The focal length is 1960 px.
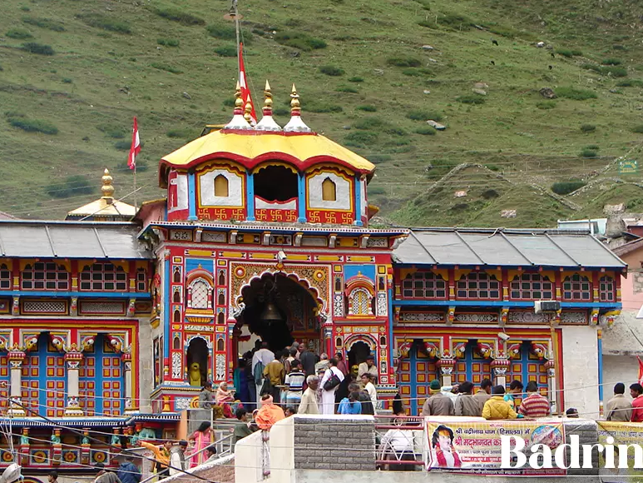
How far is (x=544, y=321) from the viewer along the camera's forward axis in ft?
146

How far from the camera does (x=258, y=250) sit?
40963 mm

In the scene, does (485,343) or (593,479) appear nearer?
(593,479)

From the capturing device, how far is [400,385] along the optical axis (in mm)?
43593

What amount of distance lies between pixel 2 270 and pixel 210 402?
630 cm

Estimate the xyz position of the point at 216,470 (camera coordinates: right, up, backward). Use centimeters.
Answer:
(-170, -372, -3183)

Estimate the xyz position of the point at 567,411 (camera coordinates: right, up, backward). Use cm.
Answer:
(431, -298, -3429)

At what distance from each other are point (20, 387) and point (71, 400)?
1127 millimetres

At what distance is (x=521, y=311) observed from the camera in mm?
44296

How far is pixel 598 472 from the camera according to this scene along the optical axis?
2804 cm

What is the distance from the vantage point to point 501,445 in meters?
27.8

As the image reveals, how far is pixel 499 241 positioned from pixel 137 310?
8.63 m

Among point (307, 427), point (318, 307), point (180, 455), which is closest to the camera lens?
point (307, 427)

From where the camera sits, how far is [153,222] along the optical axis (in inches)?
1588

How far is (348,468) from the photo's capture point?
1078 inches

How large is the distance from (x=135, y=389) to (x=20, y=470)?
3710 millimetres

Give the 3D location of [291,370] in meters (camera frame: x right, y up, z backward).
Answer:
(-0.57, -2.42, -36.96)

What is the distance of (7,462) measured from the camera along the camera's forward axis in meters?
39.9

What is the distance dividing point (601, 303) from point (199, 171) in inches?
390

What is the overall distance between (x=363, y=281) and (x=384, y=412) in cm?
334

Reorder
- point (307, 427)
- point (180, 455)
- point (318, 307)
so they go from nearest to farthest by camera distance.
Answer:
point (307, 427)
point (180, 455)
point (318, 307)

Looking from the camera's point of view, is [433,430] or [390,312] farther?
[390,312]
